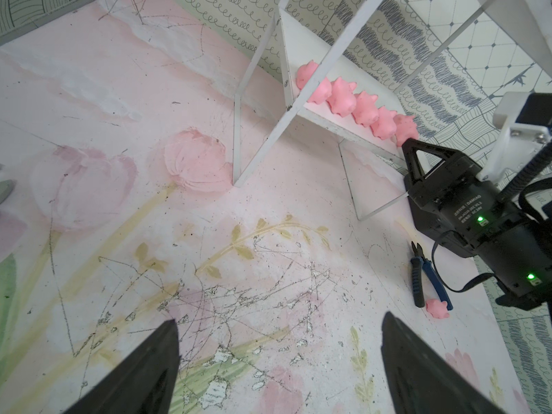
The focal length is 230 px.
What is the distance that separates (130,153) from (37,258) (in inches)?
5.49

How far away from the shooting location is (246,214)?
0.35 meters

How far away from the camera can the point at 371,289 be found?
16.56 inches

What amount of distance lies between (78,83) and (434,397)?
42.8cm

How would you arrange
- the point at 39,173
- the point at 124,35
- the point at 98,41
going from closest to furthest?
the point at 39,173, the point at 98,41, the point at 124,35

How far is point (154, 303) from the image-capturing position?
24.3 centimetres

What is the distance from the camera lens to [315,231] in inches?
16.13

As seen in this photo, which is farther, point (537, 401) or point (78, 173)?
point (537, 401)

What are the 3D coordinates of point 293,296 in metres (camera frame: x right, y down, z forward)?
(0.025, 0.118, 0.330)

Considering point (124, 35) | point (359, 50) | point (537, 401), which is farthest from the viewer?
point (537, 401)

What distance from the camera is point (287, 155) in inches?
18.23

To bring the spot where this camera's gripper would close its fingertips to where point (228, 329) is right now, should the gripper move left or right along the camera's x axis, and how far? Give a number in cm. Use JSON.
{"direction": "left", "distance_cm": 5.6}

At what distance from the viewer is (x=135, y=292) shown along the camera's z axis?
239 millimetres

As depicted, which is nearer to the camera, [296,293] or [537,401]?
[296,293]

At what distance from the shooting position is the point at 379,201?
577mm

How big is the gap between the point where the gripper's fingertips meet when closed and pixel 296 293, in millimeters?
251

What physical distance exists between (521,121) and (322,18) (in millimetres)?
422

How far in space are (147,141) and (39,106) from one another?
0.355 ft

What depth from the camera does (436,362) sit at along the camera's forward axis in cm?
7.0

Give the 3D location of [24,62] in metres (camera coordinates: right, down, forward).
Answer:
(-0.296, -0.160, 0.277)

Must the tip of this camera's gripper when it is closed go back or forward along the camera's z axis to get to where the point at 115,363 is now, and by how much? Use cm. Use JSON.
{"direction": "forward", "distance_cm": 11.3}

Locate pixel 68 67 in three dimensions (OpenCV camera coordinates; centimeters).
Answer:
(-26.7, -16.8, 30.2)

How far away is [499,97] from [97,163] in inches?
32.48

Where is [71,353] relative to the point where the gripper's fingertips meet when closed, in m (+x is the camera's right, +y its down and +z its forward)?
(-0.171, 0.065, 0.103)

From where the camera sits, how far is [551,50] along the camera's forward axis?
21.0cm

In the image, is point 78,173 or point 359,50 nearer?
point 78,173

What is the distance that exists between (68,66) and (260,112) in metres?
0.29
